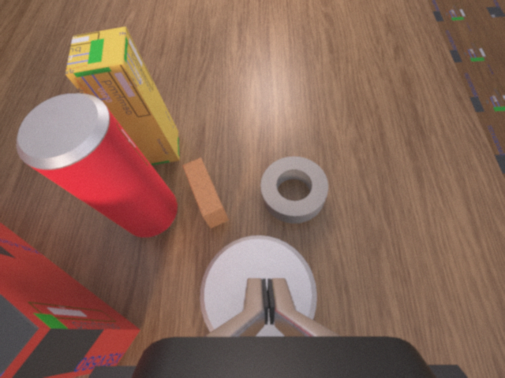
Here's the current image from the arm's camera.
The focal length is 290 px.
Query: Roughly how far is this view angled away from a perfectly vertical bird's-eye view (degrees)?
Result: 27 degrees.
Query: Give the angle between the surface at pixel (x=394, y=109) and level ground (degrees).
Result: 0 degrees.
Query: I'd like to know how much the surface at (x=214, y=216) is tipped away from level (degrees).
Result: 90 degrees.
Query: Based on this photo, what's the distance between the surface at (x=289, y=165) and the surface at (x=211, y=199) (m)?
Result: 0.080 m.
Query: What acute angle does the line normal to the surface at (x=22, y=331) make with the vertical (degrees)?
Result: 0 degrees.
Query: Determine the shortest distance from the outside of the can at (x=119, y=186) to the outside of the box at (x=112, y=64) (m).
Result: 0.027 m.
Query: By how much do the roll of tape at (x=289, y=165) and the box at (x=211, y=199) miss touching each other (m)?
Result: 0.036 m.
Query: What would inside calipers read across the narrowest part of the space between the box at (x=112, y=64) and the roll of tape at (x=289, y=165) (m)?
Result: 0.093 m.
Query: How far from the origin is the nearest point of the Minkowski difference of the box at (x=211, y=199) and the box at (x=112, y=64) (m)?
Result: 0.029 m.
